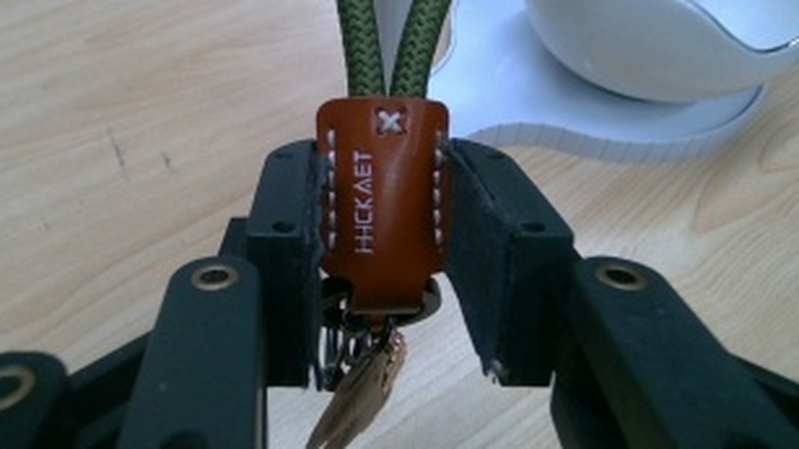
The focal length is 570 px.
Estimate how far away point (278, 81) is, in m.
0.316
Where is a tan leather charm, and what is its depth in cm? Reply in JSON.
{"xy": [382, 136], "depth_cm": 9.5}
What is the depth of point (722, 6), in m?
0.282
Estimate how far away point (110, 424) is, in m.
0.066
